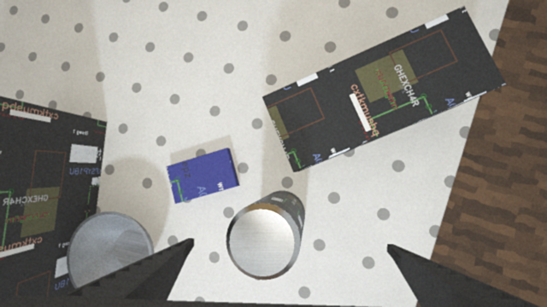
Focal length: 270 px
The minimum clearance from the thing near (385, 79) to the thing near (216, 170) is 7 cm.
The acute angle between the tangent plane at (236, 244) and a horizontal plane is 0 deg.
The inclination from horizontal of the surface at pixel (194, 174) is 0 deg.
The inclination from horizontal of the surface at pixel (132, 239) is 0 deg.
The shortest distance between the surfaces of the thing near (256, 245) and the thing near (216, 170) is 3 cm.
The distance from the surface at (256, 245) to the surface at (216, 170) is 15 cm.
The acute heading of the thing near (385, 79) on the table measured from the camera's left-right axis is 22 deg.
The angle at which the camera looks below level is 81 deg.
